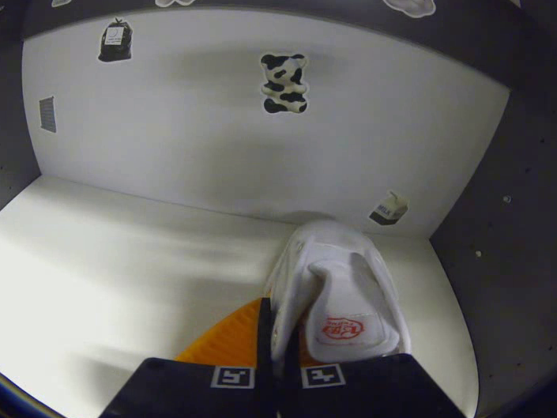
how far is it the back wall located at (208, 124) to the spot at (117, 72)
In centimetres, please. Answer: Approximately 10 cm.
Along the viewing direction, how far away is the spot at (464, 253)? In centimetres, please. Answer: Approximately 20 cm.
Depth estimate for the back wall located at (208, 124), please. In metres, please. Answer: Approximately 0.18 m.
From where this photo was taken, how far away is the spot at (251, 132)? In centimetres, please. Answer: Approximately 19 cm.
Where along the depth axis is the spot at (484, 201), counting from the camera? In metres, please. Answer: Approximately 0.18 m.
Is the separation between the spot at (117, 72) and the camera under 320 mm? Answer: Yes.
